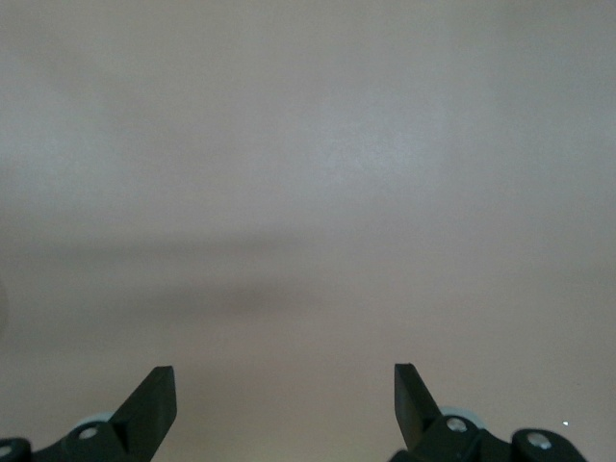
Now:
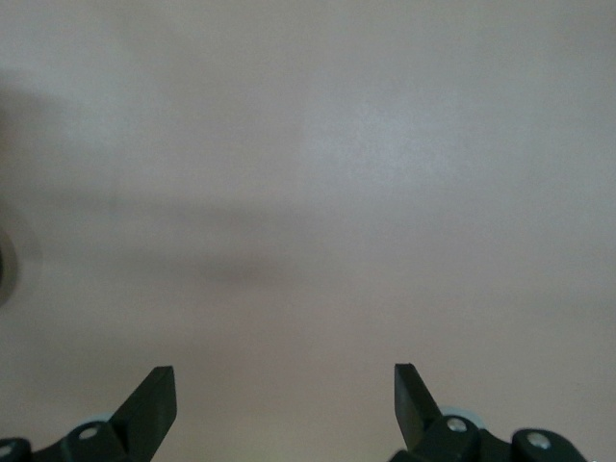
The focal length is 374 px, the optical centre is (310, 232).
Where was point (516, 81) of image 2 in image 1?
[423, 72]
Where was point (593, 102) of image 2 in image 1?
[498, 82]
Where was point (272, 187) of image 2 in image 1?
[214, 202]
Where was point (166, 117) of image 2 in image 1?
[107, 153]
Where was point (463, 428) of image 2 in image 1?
on the gripper
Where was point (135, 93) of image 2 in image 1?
[75, 135]
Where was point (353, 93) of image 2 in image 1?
[275, 106]
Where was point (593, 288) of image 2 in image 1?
[533, 254]
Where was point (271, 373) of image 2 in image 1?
[241, 380]
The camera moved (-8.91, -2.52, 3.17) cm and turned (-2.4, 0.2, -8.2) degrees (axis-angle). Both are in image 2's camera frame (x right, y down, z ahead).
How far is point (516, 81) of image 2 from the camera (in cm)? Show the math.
Match in image 1: (423, 72)
Lens distortion: small
Corrected for the turn = (423, 72) rotated by (2.4, -0.2, 8.2) degrees = (447, 72)
Disparity in x = 447 - 516 = -69 px
Pixels from centre = 447 - 310 = 137 px
Depth = (focal length * move right - pixels from centre * move ahead) / disparity = (374 * (-8.91) - 137 * 3.17) / (-69) = (-3332.34 - 434.29) / (-69) = -3766.63 / (-69) = 54.6 cm
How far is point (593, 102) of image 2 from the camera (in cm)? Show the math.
Match in image 1: (498, 82)
Lens distortion: small
Corrected for the turn = (498, 82) rotated by (2.4, -0.2, 8.2) degrees = (520, 93)
Disparity in x = 520 - 593 = -73 px
Pixels from centre = 520 - 310 = 210 px
Depth = (focal length * move right - pixels from centre * move ahead) / disparity = (374 * (-8.91) - 210 * 3.17) / (-73) = (-3332.34 - 665.7) / (-73) = -3998.04 / (-73) = 54.8 cm
